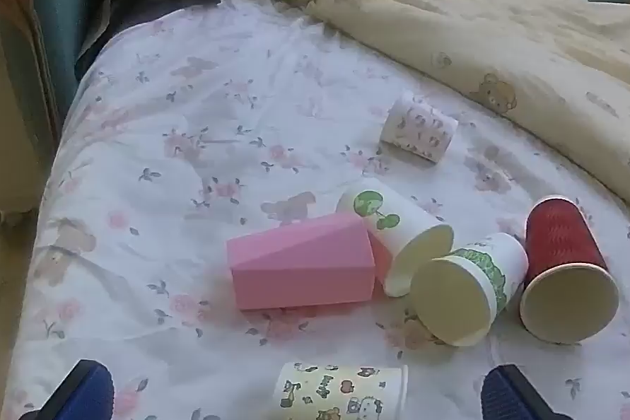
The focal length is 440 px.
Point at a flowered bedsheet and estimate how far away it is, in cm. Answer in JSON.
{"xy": [223, 127], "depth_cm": 45.8}
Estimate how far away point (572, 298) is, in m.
0.295
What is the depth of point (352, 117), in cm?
50.5
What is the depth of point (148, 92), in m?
0.471
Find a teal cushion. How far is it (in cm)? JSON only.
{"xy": [46, 0], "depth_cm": 37.1}
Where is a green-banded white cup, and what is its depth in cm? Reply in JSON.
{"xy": [467, 286], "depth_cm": 28.0}
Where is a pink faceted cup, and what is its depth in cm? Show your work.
Pixel: (300, 273)
Endpoints: (230, 277), (373, 253)
Apparent span = √((373 − 230)² + (277 − 253)²) = 145 px
Real span ≈ 9.7 cm
Depth = focal length × real span ÷ apparent span = 440 × 9.7 ÷ 145 = 29.4 cm
